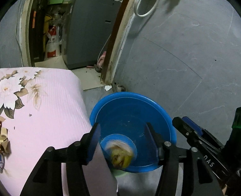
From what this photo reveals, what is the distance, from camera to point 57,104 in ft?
0.50

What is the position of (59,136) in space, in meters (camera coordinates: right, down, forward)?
(-0.096, 0.058, 0.120)

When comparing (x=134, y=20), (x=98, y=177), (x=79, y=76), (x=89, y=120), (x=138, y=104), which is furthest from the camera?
(x=79, y=76)

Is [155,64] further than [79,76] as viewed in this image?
No

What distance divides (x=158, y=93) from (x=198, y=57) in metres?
0.39

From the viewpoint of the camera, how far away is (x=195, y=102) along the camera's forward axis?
0.45m

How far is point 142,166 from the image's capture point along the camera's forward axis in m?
0.19

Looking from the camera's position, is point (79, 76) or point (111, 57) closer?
point (111, 57)

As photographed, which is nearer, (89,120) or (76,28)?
(89,120)

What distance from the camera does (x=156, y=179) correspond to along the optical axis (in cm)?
48.2

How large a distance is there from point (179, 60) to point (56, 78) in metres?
0.61

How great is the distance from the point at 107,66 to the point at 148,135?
0.86 metres

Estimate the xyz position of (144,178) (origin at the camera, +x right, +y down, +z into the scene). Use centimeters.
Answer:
(16.5, 55.3, 48.3)

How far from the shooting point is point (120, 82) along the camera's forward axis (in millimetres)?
999

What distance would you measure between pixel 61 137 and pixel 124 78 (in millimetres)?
860

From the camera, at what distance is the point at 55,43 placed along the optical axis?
98.6cm

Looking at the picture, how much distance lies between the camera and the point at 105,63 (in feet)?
2.92

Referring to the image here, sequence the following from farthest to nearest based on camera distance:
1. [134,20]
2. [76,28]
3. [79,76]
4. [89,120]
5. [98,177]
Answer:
[79,76] → [76,28] → [134,20] → [89,120] → [98,177]

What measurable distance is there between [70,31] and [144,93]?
0.88m

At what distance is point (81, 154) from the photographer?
0.214 feet

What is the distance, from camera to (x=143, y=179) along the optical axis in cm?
47.3

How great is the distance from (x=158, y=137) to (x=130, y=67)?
81.4cm

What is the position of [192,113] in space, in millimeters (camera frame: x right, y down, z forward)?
(442, 94, 476)
